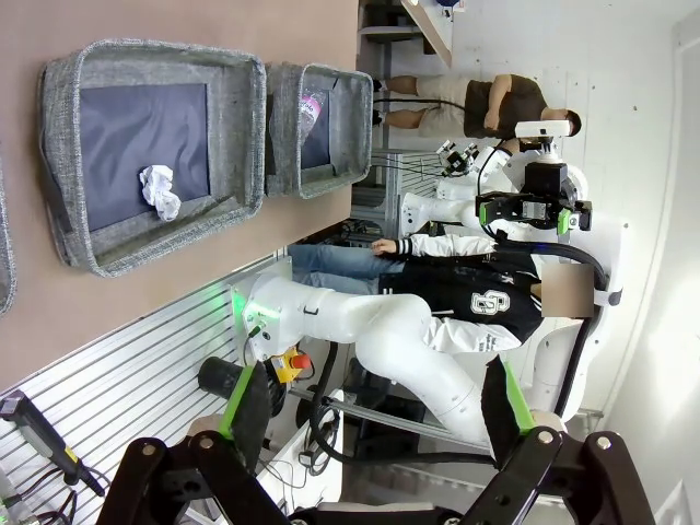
Of the surface at (685, 164) and the surface at (579, 427), which is a longer way from the camera? Reply in plain English.
It would be the surface at (579, 427).
Of the surface at (591, 420) and the surface at (556, 85), which is a longer way from the camera? Reply in plain English.
It would be the surface at (591, 420).
Of the surface at (171, 397) and the surface at (613, 350), which is a longer way from the camera? Reply in plain English.
It would be the surface at (613, 350).
What's the length of the vector from the surface at (563, 457) to the surface at (685, 164)? Reply in plain English.
About 3.53 m, straight-line.
Guess how far the surface at (563, 457) is from the lens. Reply in plain English.
Close to 0.09 m.
Distance, the surface at (556, 85) to the surface at (591, 420)? Reply in plain English.
Around 3.28 m.
